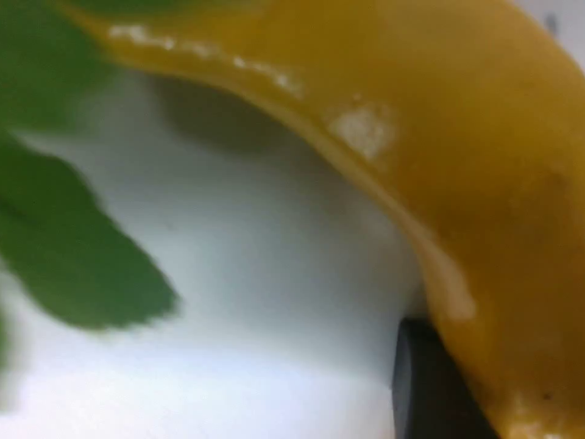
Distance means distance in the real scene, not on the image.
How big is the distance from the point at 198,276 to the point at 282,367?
3.1cm

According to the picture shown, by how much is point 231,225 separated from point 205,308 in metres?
0.02

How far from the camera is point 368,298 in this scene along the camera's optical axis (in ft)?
0.40

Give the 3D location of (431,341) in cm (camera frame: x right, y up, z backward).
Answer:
(2.6, -2.3, -10.3)

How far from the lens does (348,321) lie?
12.2cm

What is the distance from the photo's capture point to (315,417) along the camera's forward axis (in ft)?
0.44

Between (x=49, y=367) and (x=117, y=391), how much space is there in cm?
1.5

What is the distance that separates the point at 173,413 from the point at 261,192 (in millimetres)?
54

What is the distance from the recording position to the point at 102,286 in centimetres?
10.6

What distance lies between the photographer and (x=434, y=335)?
107 millimetres

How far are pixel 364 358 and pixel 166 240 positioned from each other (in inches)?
2.17

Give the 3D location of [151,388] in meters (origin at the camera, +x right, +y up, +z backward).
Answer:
(-0.030, -0.036, -0.117)

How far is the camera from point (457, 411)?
0.08m

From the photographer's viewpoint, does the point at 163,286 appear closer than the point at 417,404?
No

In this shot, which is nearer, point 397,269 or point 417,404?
point 417,404

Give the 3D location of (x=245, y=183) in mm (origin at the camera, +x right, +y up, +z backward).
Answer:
(-9, 7, -104)

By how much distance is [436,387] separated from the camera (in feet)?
0.29

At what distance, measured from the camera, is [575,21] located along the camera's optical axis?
0.11m

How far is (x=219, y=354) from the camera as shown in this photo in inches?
4.64
